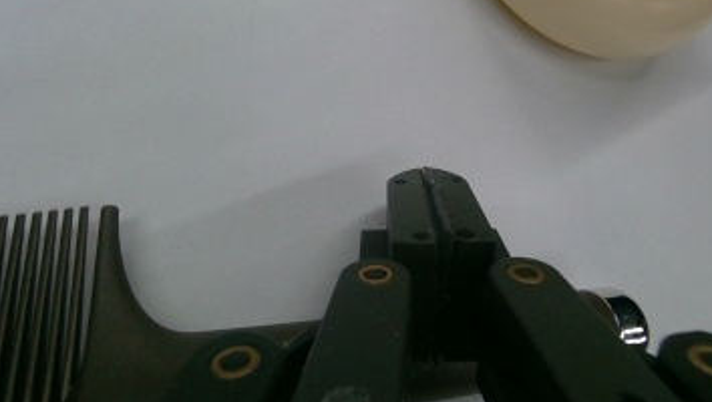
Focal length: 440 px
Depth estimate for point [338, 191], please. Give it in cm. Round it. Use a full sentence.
Along the camera's viewing axis, point [338, 191] is 11 cm out.

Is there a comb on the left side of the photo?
Yes, there is a comb on the left.

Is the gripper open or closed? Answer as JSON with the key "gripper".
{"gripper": "closed"}

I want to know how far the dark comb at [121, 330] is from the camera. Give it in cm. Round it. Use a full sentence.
From where the picture was taken, the dark comb at [121, 330] is about 8 cm away.

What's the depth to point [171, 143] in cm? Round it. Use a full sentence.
In this image, the depth of point [171, 143] is roughly 10 cm.

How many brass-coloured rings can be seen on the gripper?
There are four brass-coloured rings.

